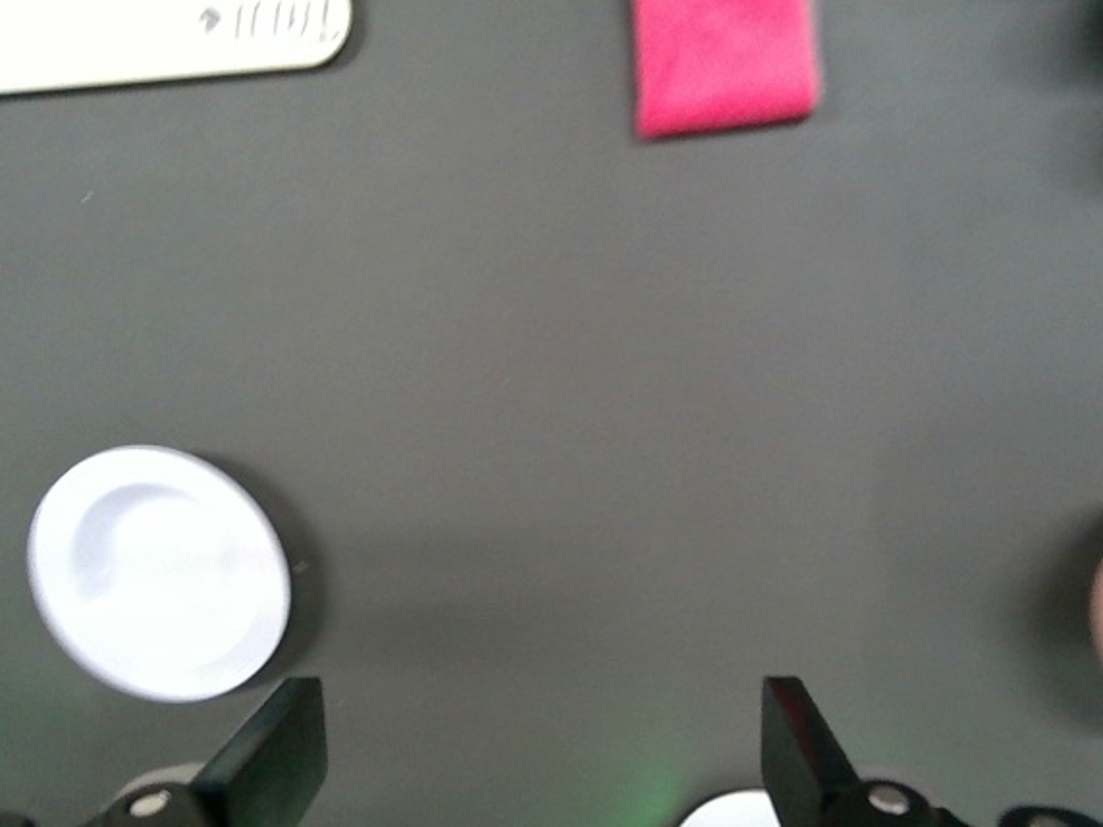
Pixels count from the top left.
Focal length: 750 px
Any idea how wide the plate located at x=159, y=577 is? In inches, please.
Probably around 8.6 in.

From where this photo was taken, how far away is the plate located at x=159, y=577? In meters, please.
The depth is 0.628 m.

